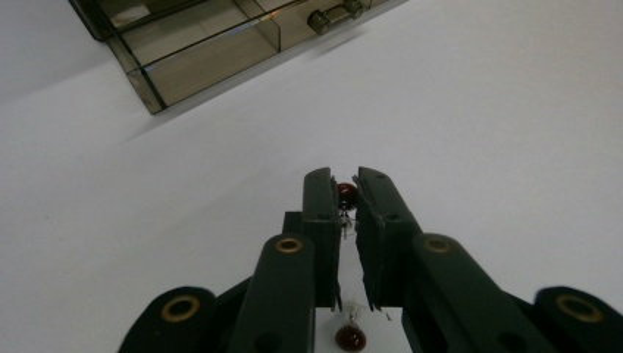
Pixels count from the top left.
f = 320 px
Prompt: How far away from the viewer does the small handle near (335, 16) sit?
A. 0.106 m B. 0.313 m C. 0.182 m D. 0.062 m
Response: C.

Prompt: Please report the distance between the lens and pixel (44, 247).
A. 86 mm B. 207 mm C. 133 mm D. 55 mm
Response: C.

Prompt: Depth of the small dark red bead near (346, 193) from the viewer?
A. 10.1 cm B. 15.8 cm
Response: A.

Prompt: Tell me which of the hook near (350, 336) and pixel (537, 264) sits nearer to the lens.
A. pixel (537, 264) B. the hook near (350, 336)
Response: B.

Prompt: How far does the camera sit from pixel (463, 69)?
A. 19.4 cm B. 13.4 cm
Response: A.

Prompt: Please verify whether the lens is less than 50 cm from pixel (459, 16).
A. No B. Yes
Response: B.

